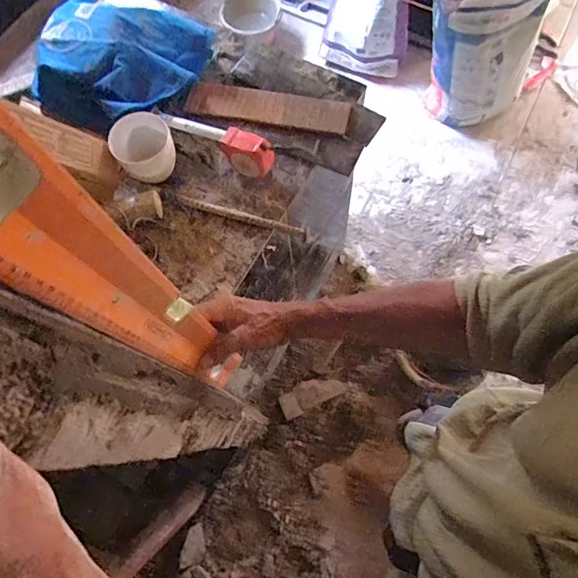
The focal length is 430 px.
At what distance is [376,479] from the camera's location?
4.080ft

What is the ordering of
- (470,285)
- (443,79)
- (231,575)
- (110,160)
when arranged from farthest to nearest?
(443,79), (231,575), (110,160), (470,285)

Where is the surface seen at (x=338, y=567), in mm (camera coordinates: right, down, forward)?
(135, 763, 1188)

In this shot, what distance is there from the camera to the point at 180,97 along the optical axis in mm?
761

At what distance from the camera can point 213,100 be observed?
0.774 metres

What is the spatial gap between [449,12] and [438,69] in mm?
254

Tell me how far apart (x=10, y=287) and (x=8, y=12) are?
104.6cm

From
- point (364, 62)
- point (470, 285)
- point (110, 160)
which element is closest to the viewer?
point (470, 285)

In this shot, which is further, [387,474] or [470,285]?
[387,474]

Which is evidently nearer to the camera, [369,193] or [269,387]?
[269,387]

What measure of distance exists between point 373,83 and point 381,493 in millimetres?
1476

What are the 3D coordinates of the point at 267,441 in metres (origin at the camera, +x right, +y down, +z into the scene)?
(-0.064, 0.458, 1.296)

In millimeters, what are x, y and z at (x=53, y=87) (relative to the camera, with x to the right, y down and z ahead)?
(-408, -349, 751)

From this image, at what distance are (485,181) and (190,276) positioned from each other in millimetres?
1330

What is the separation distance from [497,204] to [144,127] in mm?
1331

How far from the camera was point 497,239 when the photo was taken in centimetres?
152.4

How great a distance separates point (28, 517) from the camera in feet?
0.505

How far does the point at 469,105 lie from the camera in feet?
5.163

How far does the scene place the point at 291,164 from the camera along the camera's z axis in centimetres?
74.3

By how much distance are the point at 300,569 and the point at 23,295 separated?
1250 millimetres

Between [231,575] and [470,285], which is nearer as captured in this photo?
[470,285]

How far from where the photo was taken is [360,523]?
48.12 inches

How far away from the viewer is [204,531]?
1.229 metres
